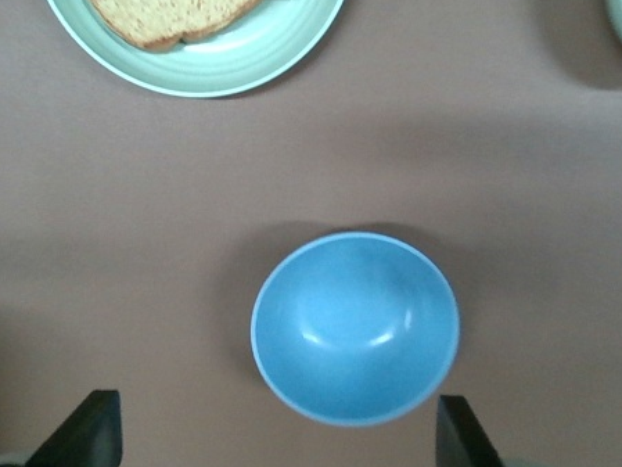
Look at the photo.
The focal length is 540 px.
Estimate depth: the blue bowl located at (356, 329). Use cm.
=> 39.7 cm.
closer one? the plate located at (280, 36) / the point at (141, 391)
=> The closer one is the plate located at (280, 36).
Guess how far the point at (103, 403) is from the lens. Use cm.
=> Approximately 14.1 cm.
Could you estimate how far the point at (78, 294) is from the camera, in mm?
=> The point at (78, 294) sits about 398 mm away.
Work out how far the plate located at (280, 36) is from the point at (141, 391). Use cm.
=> That's roughly 28.3 cm.
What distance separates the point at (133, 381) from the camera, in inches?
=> That's 16.4 in.
